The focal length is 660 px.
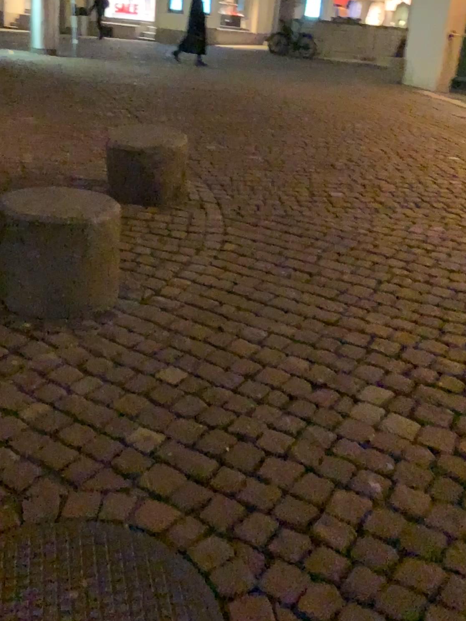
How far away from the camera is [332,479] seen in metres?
1.88

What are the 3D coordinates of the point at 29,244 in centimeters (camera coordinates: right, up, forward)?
(-79, 26, 254)

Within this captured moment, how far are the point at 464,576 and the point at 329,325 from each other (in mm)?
1296

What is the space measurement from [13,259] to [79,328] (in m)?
0.38

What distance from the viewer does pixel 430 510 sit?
5.84 feet

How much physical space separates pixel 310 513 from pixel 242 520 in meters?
0.18

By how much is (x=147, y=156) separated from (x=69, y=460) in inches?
95.3

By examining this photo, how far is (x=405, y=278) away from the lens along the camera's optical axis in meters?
3.24

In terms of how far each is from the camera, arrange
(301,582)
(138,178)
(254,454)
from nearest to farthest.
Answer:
(301,582) < (254,454) < (138,178)

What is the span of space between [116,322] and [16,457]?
0.88 m

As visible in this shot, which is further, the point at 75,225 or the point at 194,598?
the point at 75,225

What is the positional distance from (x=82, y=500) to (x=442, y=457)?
1.04 meters

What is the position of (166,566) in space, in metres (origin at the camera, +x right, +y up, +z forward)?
(-0.15, -0.59, 1.56)

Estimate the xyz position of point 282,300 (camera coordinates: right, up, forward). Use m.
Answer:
(0.22, 0.04, 2.95)

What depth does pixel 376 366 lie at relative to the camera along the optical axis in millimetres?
2460

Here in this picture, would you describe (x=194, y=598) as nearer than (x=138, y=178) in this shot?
Yes

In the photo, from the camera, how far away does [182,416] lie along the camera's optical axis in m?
2.12

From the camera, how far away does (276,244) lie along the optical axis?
362cm

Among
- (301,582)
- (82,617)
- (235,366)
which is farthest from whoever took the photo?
(235,366)

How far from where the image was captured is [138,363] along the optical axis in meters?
2.41

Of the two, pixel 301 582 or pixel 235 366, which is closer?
pixel 301 582

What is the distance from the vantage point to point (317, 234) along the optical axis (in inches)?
149

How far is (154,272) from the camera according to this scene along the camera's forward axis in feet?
10.4
